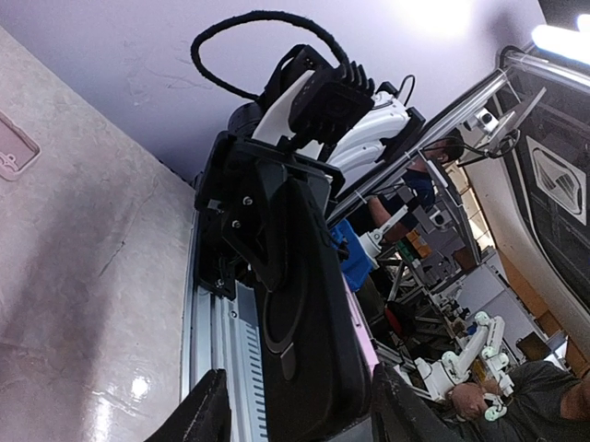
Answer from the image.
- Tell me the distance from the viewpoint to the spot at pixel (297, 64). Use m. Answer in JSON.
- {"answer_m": 0.252}
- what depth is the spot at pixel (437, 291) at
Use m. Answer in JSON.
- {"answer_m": 3.339}
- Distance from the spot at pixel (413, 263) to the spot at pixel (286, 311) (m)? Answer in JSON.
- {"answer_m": 3.888}
